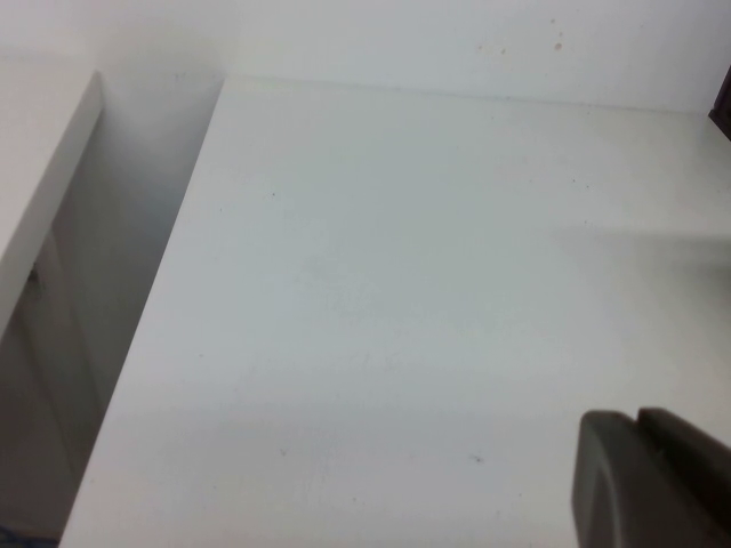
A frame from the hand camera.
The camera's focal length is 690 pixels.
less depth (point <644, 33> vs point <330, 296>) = point <330, 296>
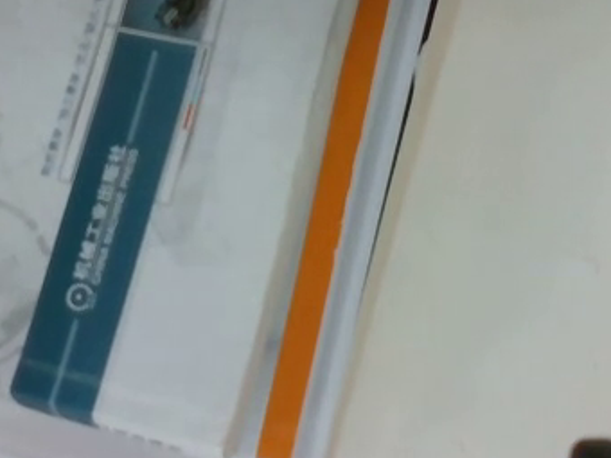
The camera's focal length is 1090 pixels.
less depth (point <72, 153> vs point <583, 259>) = point <72, 153>
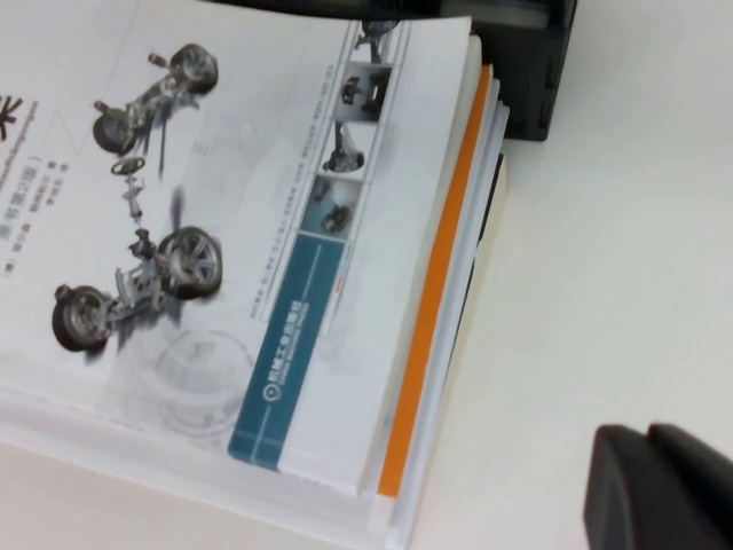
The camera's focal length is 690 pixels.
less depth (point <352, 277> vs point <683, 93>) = point <352, 277>
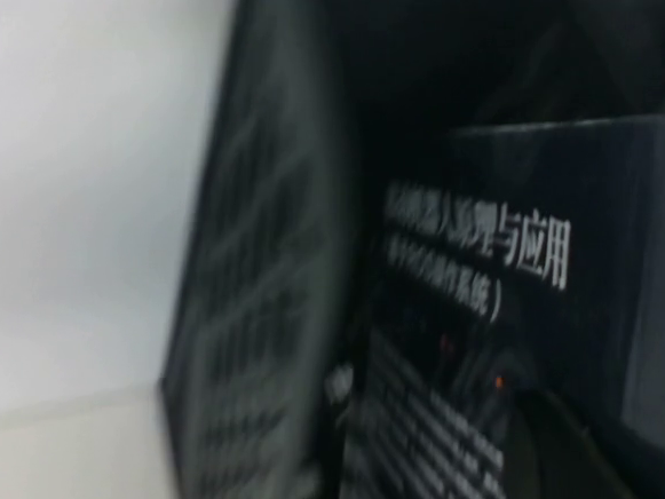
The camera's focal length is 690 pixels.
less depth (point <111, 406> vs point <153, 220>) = point <153, 220>
